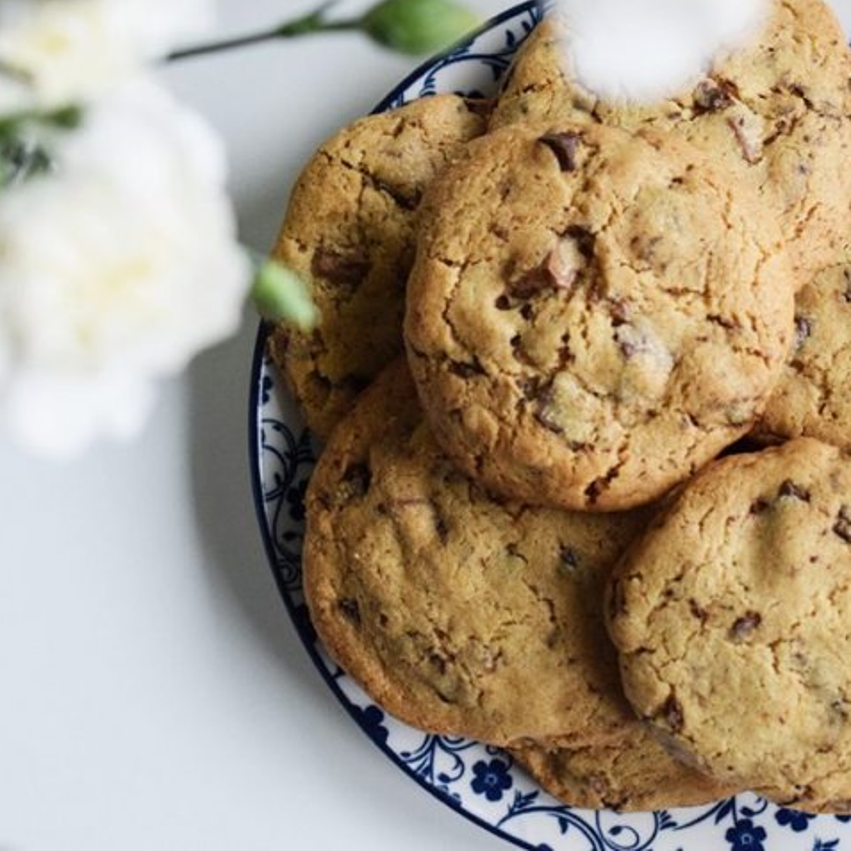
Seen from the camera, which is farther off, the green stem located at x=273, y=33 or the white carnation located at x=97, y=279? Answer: The green stem is the more distant one.
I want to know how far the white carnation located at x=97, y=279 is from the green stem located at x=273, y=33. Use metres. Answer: Just about 0.076 m.
